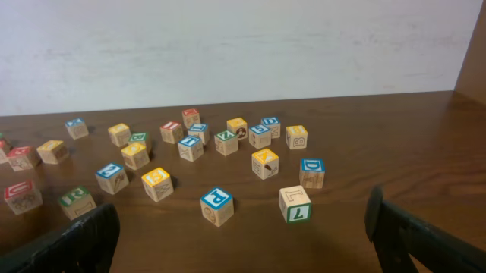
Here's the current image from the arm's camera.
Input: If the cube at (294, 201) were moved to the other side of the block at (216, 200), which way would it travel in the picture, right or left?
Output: Left.
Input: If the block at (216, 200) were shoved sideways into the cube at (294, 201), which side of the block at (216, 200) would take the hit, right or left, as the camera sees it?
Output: Right.
